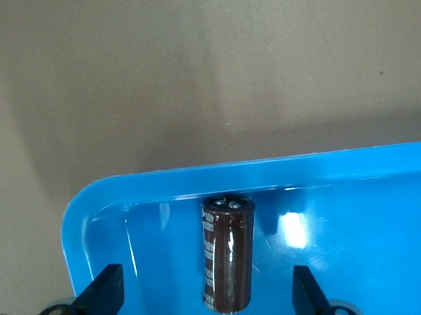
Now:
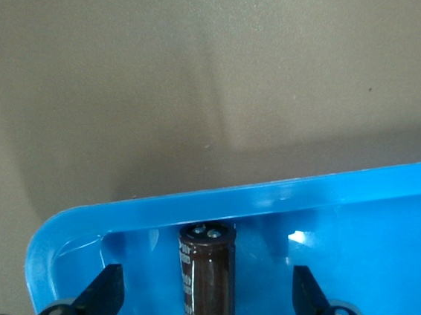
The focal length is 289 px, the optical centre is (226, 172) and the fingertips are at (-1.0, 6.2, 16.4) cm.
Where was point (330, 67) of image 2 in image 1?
[344, 51]
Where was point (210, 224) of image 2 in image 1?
[229, 197]
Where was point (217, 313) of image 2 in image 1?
[236, 278]
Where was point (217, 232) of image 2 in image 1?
[237, 203]
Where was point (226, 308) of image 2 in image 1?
[244, 274]
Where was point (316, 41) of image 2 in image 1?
[332, 26]
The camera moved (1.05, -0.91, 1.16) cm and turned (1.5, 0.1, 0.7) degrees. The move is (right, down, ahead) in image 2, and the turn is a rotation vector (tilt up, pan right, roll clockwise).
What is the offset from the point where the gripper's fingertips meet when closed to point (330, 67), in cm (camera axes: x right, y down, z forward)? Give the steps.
Same point in image 1: (344, 51)
Lens distortion: small
Corrected for the turn = (344, 51) rotated by (-1.5, -0.1, -0.7) degrees = (341, 58)
Shift in x = 341 - 330 = 11 px
Pixels from centre = 341 - 226 = 115 px
Depth = (focal length * move right - pixels from centre * move ahead) / shift = (289 * 1.05 - 115 * 1.16) / 11 = (303.45 - 133.4) / 11 = 170.05 / 11 = 15.5 cm
Right of the camera = (x - centre x) * depth / focal length = (330 - 226) * 15.5 / 289 = 5.6 cm
Down from the camera = (y - centre y) * depth / focal length = (67 - 172) * 15.5 / 289 = -5.6 cm
From the fingertips = (right, down, depth) - fingertips = (5.6, -5.6, 15.5) - (-1.0, 6.2, 16.4) = (6.6, -11.8, -0.9) cm
Would the fingertips close on that exact spot? no
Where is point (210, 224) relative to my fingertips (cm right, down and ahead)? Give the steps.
Same point in image 1: (229, 197)
Lens distortion: small
Corrected for the turn = (229, 197) rotated by (-1.5, -0.1, -0.7) degrees = (229, 205)
Shift in x = 229 - 210 = 19 px
Pixels from centre = 229 - 226 = 3 px
Depth = (focal length * move right - pixels from centre * move ahead) / shift = (289 * 1.05 - 3 * 1.16) / 19 = (303.45 - 3.48) / 19 = 299.97 / 19 = 15.8 cm
Right of the camera = (x - centre x) * depth / focal length = (210 - 226) * 15.8 / 289 = -0.9 cm
Down from the camera = (y - centre y) * depth / focal length = (224 - 172) * 15.8 / 289 = 2.8 cm
From the fingertips = (right, down, depth) - fingertips = (-0.9, 2.8, 15.8) - (-1.0, 6.2, 16.4) = (0.1, -3.4, -0.6) cm
Would the fingertips close on that exact spot? no
